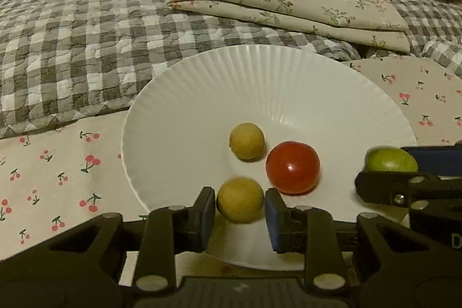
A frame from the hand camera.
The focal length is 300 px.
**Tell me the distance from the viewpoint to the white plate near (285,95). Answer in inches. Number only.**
10.6

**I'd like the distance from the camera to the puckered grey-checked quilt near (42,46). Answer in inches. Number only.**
9.7

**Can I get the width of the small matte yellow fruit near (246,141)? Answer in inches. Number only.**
1.1

